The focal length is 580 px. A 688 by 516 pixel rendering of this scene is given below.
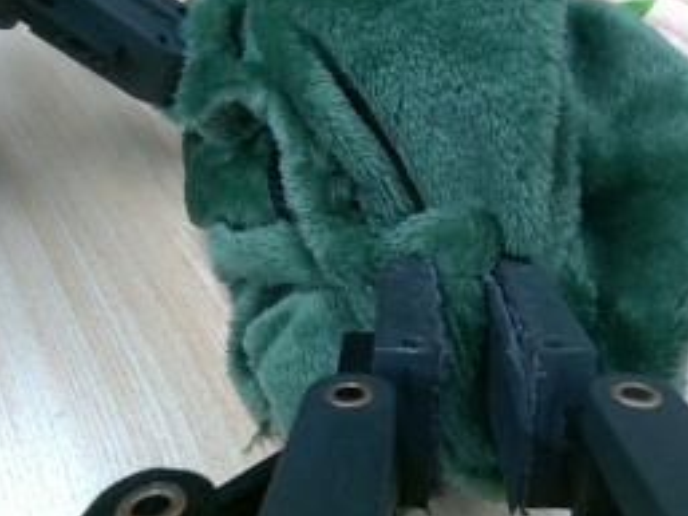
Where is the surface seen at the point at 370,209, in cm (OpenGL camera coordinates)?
(0.5, 0.8, -10.0)

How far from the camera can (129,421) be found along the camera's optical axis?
160 millimetres

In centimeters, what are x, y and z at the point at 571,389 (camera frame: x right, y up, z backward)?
(2.8, -1.6, -7.0)

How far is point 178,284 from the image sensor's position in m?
0.180

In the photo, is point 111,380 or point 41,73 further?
point 41,73

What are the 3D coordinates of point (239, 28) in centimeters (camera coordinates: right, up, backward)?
(-2.4, 5.3, -13.8)

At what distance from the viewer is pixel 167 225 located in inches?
7.62

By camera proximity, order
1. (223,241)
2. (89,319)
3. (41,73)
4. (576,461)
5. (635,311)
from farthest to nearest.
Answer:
(41,73) > (89,319) > (223,241) > (635,311) > (576,461)

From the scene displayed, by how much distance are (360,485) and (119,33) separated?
0.143 metres

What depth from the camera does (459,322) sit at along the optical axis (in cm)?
9.1

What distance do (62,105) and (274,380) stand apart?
0.190m

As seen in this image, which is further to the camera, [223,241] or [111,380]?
[111,380]

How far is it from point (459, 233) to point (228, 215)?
57mm

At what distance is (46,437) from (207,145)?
0.304ft

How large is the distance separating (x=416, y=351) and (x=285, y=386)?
35 millimetres

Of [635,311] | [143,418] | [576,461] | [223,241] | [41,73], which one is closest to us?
[576,461]

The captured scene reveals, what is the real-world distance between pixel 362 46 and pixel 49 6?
0.331ft

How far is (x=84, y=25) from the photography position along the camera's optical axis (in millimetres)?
158

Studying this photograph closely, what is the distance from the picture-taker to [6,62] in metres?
0.269

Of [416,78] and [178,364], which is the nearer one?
[416,78]

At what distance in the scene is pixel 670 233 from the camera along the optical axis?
0.302 feet

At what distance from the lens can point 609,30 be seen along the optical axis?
0.110 metres

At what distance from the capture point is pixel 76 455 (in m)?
0.160
